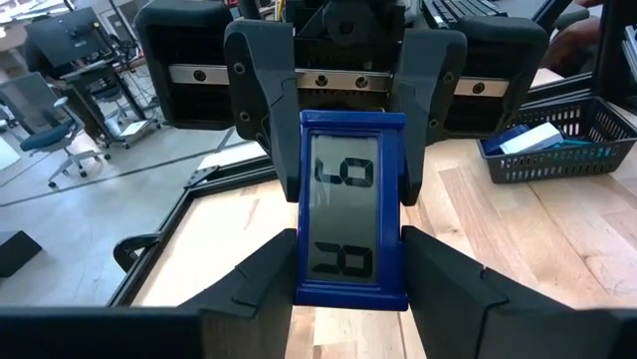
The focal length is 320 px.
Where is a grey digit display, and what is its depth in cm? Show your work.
Pixel: (343, 161)
Opposite edges: (342, 281), (344, 136)
Size in pixels = √((344 - 342)² + (281 - 136)²) = 145 px
Actual size ≈ 4.4 cm
Depth = focal length × actual size / size in pixels = 320 × 4.4 / 145 = 9.7 cm
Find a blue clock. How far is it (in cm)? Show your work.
Pixel: (350, 275)
Opposite edges: (351, 307), (357, 112)
Size in pixels = √((357 - 351)² + (307 - 112)²) = 195 px
Actual size ≈ 5.8 cm
Depth = focal length × actual size / size in pixels = 320 × 5.8 / 195 = 9.5 cm
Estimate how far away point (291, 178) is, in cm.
10.6
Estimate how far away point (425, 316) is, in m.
0.084
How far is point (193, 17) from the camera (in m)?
0.142
